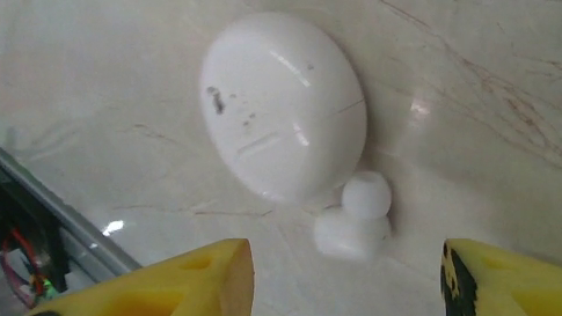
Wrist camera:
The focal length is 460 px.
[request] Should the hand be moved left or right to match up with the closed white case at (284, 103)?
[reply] Easy: left.
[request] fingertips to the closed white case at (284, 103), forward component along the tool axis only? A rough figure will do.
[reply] It's 2 cm.
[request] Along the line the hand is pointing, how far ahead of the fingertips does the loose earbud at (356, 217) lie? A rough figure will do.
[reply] 2 cm forward.
